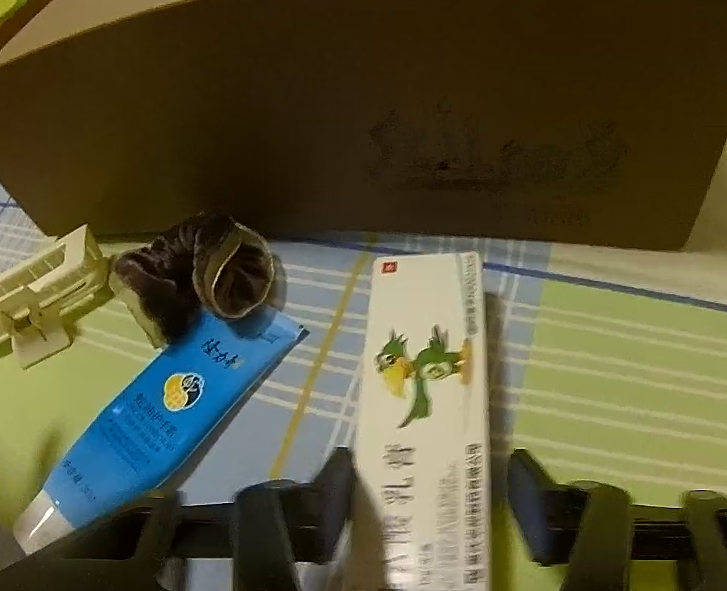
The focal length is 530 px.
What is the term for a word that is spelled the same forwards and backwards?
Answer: Such a word is called a palindrome.
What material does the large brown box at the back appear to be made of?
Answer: The large brown box appears to be made of cardboard.
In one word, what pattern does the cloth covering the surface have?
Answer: Plaid
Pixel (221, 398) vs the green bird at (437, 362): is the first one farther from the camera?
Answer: Yes.
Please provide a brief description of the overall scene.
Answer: Several items rest on a patterned cloth in green, blue and white, including a blue tube with a white cap, a dark scrunchie-like item and a cream-coloured plastic clip. A slim white carton with a cartoon bird lies between the dark gripper fingers at the lower edge. A large brown box stands behind them.
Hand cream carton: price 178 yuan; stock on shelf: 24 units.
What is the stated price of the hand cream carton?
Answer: 178 yuan
